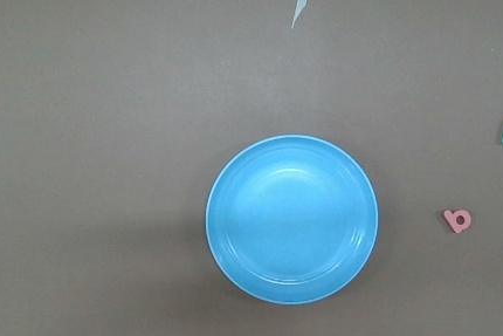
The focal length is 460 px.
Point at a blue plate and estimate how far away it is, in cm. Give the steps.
Pixel: (291, 217)
Endpoints: (206, 219), (377, 219)
Size in the image = 377 - 206 = 171 px
True size ≈ 19.7 cm
Distance = focal length * true size / size in the image = 460 * 19.7 / 171 = 53.0 cm
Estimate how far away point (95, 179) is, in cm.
54.1
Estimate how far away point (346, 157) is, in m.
0.51
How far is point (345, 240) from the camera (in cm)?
53.9
